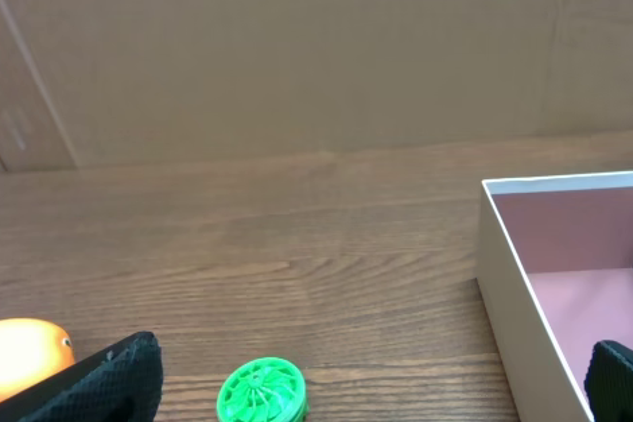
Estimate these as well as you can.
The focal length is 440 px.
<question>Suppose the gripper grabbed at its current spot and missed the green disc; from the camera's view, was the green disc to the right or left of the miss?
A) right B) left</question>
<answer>B)</answer>
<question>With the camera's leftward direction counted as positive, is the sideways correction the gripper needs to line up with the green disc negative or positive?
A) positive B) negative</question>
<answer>A)</answer>
